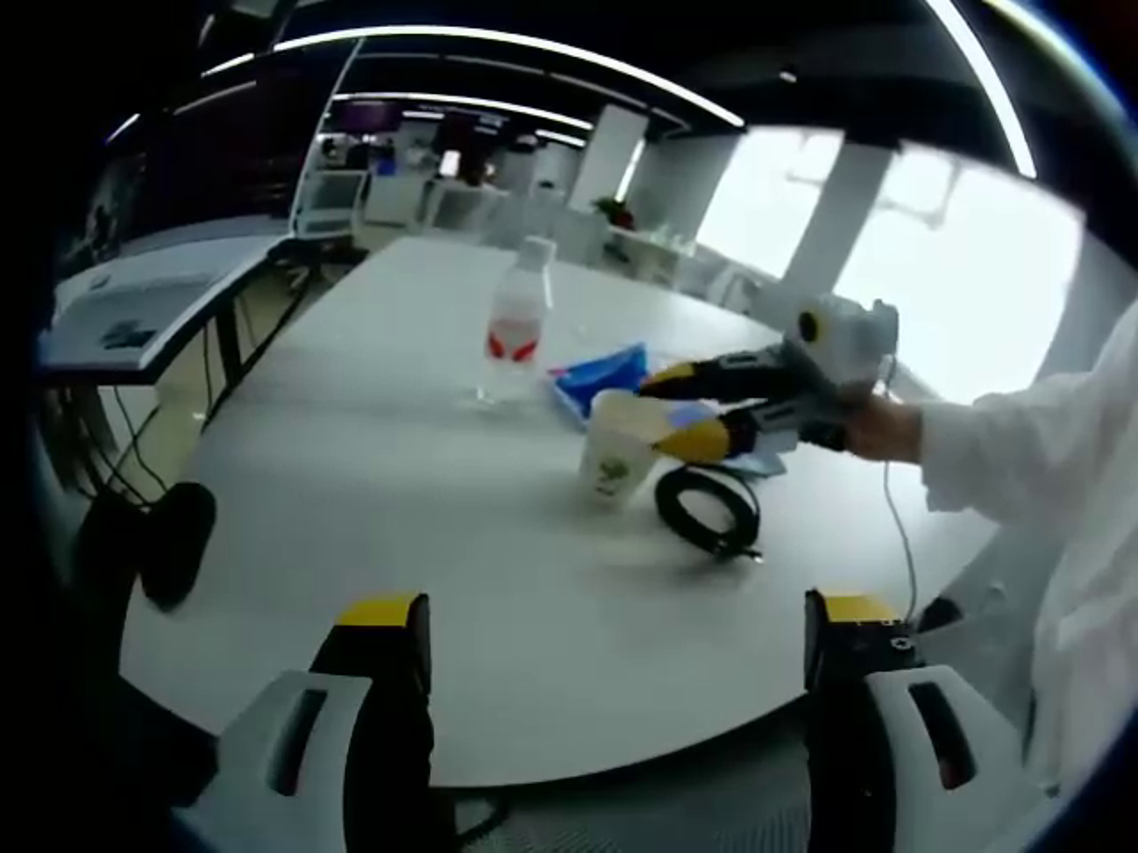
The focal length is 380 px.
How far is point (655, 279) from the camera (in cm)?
326.3
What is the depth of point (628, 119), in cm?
416.0
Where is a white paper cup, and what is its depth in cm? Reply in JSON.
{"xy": [626, 422], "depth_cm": 30.4}
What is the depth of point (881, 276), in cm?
207.1
